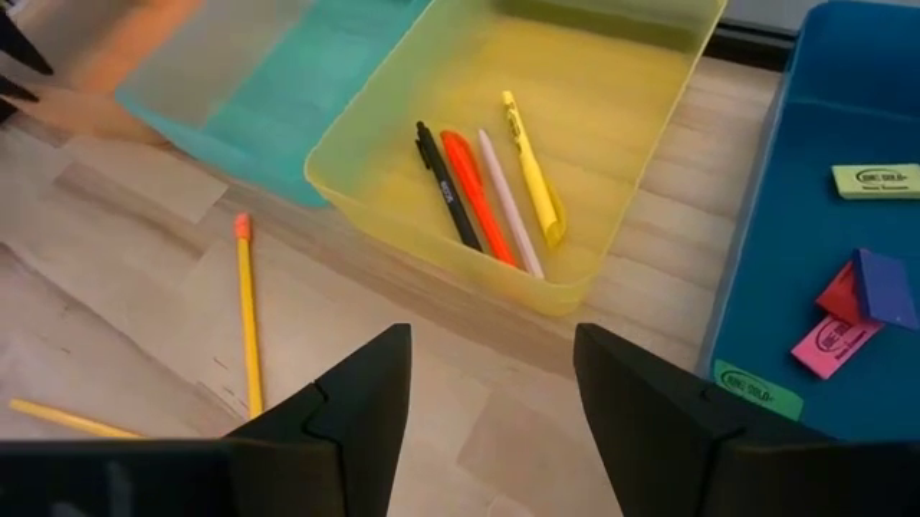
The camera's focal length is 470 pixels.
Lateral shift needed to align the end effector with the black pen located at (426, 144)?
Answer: left 3.6cm
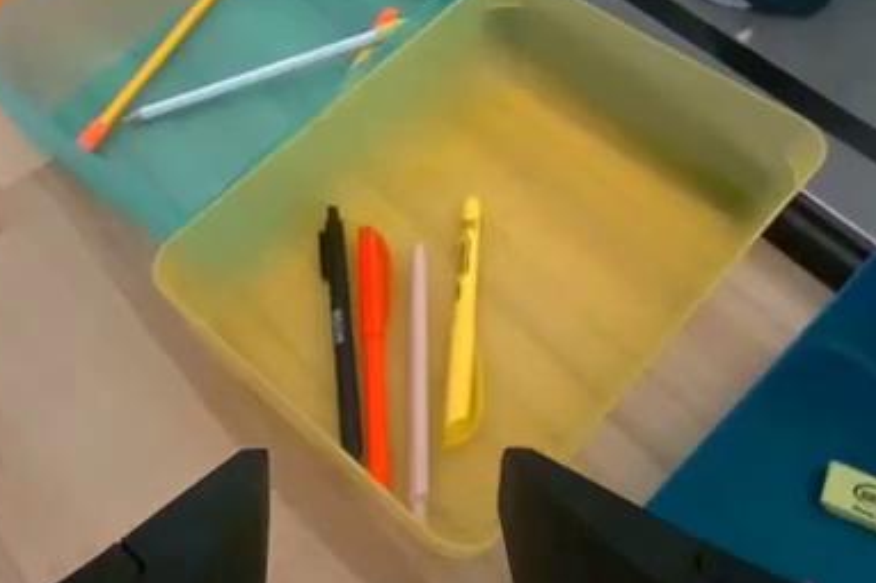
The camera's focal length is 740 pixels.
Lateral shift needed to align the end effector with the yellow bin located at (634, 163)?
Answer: right 15.8cm
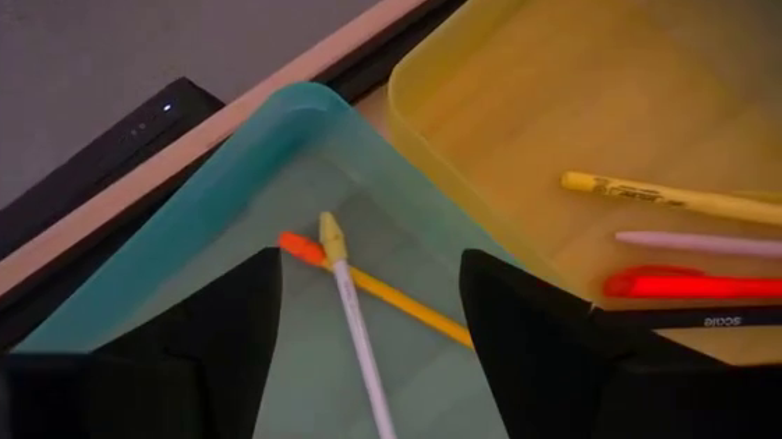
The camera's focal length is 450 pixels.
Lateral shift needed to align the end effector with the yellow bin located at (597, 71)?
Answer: right 13.1cm
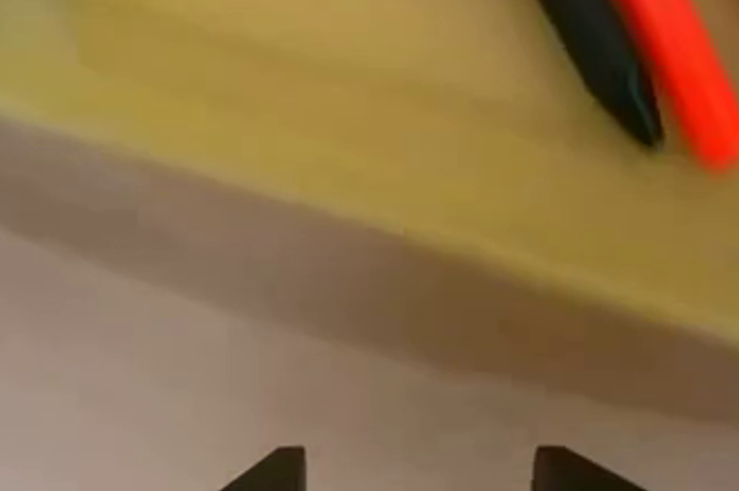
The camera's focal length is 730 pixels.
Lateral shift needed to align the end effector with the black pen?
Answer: right 3.3cm
